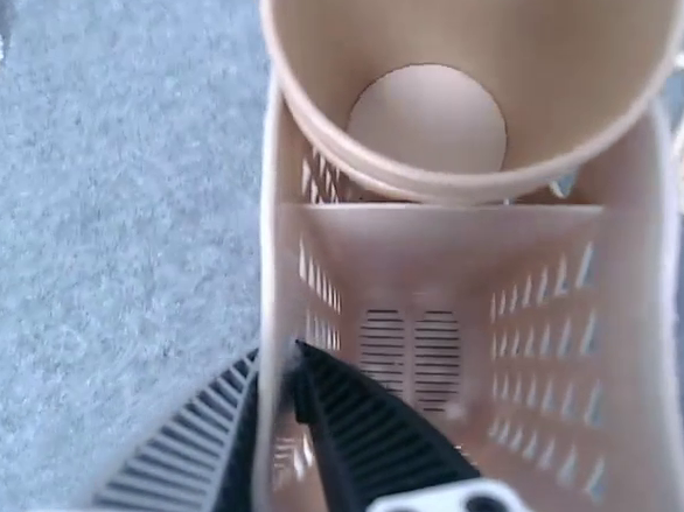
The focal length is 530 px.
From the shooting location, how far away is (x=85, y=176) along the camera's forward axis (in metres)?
0.262

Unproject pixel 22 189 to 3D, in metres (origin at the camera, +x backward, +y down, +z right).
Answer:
(-0.266, -0.034, -0.163)

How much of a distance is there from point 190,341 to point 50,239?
0.090 metres

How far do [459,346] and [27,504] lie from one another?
217 millimetres

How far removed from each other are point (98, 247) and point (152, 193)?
1.46 inches

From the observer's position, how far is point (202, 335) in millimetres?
242

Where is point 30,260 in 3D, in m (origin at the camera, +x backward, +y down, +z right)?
(-0.259, 0.002, -0.155)

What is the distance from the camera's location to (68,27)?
27.4 centimetres

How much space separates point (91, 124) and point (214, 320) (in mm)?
121

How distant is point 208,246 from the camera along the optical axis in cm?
25.1

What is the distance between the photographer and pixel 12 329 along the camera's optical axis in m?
0.258

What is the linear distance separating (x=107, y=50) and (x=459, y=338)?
22.5 centimetres

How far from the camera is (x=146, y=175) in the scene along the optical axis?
0.854ft

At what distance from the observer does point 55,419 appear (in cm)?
24.8

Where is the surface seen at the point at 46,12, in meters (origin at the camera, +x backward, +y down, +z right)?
(-0.277, -0.130, -0.157)

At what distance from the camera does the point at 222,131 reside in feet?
0.843

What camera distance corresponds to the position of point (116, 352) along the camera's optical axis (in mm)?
244

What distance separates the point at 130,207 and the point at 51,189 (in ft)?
0.141
